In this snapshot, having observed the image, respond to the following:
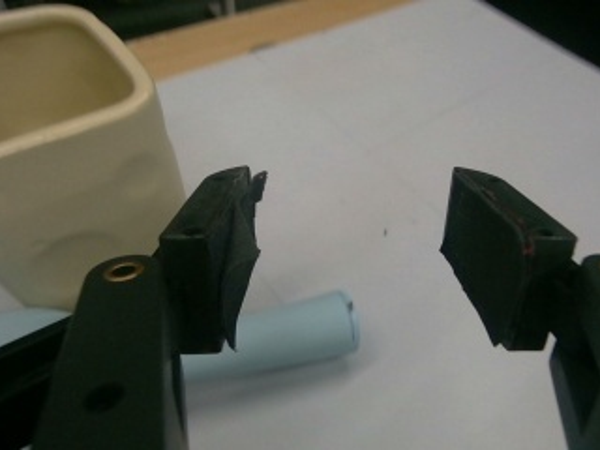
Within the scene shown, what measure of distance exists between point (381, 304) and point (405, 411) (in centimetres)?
5.5

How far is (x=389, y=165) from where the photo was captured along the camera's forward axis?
0.942 ft

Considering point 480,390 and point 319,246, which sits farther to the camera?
point 319,246

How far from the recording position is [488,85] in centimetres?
35.7

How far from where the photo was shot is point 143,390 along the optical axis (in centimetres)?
5.2

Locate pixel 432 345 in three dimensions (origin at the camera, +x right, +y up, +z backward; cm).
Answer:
(6.9, -6.3, -20.8)

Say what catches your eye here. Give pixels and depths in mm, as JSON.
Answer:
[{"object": "cup", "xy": [34, 141], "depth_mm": 130}]

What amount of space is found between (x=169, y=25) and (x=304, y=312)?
180.9cm

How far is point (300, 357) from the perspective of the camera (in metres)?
0.18

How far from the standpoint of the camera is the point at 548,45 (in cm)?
41.0

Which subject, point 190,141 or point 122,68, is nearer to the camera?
point 122,68

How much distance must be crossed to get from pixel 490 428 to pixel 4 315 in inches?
8.53

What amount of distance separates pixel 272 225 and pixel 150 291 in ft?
0.59

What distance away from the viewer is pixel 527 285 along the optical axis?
7.4cm

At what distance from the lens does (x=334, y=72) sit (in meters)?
0.35

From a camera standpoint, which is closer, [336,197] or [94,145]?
[94,145]

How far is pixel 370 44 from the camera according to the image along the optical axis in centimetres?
38.6

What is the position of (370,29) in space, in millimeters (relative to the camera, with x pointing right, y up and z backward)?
(71, 197, -403)
